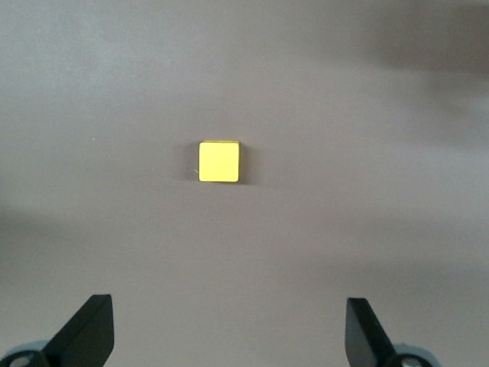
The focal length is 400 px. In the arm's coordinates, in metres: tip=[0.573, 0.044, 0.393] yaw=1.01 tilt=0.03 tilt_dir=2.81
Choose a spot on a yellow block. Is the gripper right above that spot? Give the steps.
Yellow block: at (219, 155)
Spot straight below the gripper: (251, 181)
Error right in the picture ≈ -0.038 m
Error up in the picture ≈ 0.040 m
Picture right, in the arm's axes = (cos(yaw), sin(yaw)) = (cos(1.01), sin(1.01)) = (0.532, 0.847)
Picture up, in the arm's axes = (-sin(yaw), cos(yaw)) = (-0.847, 0.532)
Move = error right · picture right + error up · picture up = -0.038 · (0.532, 0.847) + 0.040 · (-0.847, 0.532) = (-0.054, -0.011) m
Goal = tip + move = (0.573, 0.044) + (-0.054, -0.011) = (0.519, 0.033) m
Distance to move = √((-0.054)² + (-0.011)²) = 0.055 m
Lined up (within 0.02 m)? 0.055 ≥ 0.02, so no
